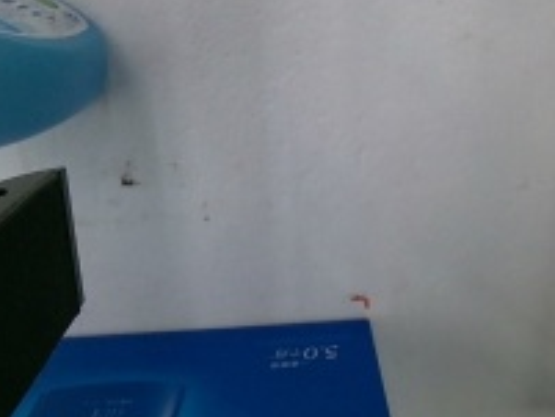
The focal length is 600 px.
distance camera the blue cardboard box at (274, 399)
around 0.273 m
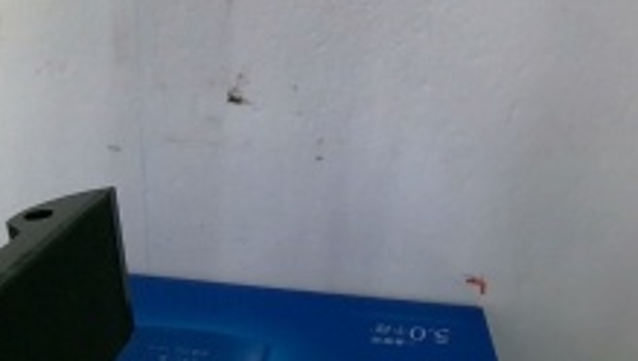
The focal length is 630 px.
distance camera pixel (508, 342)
around 0.295 m
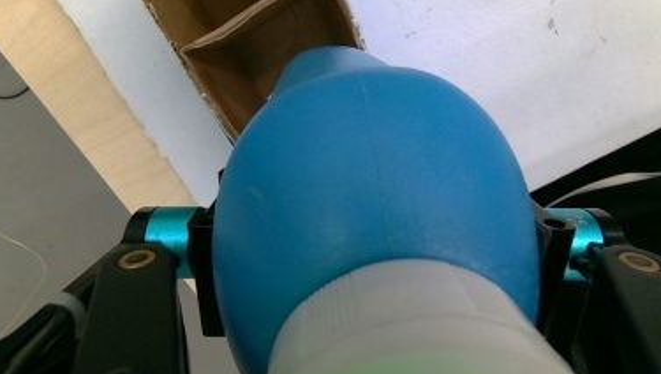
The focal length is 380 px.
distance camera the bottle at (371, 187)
around 0.068 m
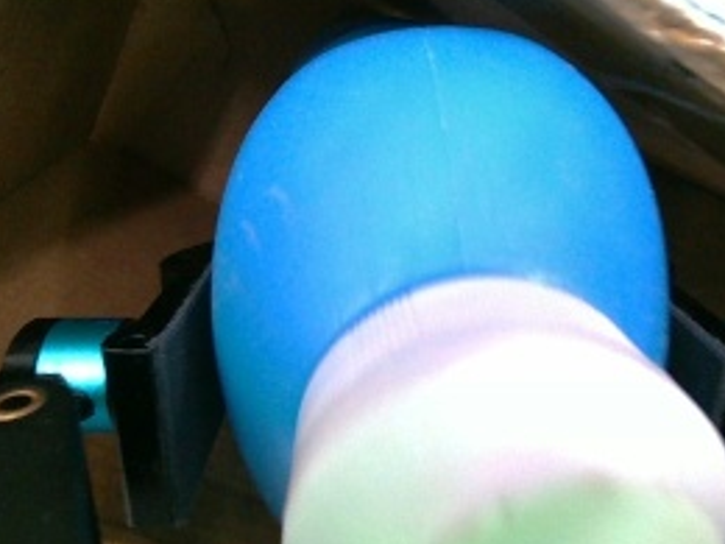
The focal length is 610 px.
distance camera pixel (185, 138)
around 0.216 m
